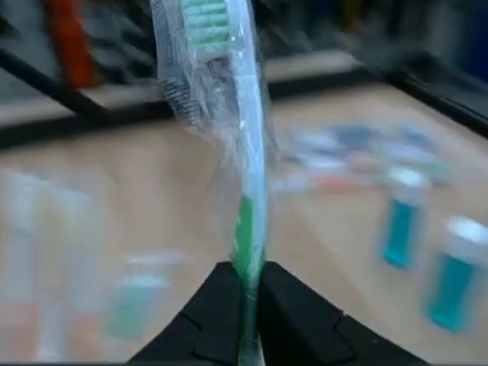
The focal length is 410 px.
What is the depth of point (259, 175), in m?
0.10
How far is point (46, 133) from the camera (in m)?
0.62
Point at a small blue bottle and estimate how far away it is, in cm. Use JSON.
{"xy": [410, 182], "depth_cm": 33.8}
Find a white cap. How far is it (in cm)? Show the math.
Location: (473, 238)
Edge pixels: (463, 258), (475, 222)
Span in pixels = √((475 - 463)² + (258 - 222)²) = 38 px
True span ≈ 2.6 cm
Distance from the camera = focal length × true span / span in pixels = 410 × 2.6 / 38 = 28.1 cm
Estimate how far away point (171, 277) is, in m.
0.39
